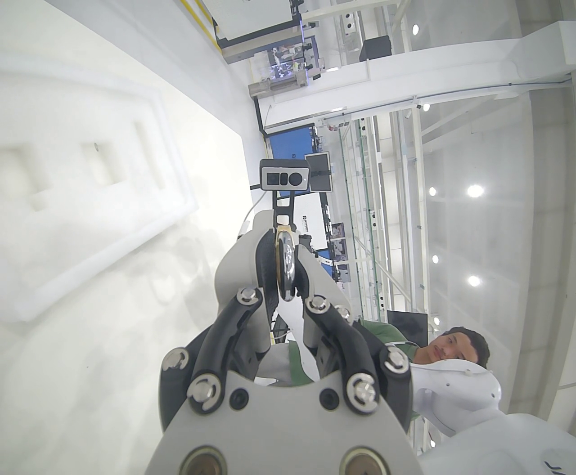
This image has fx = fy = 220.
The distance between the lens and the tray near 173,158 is 36 cm.
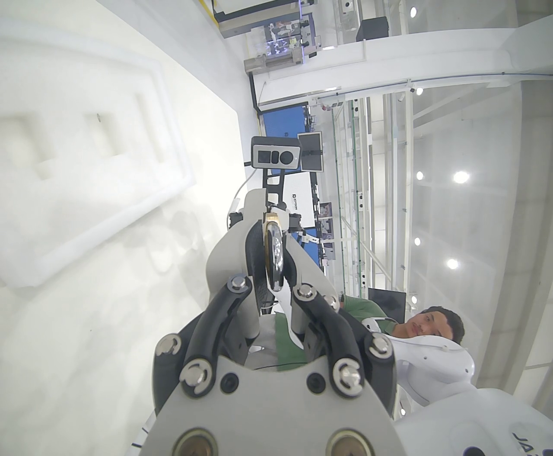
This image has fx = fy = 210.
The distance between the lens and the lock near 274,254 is 12 cm.
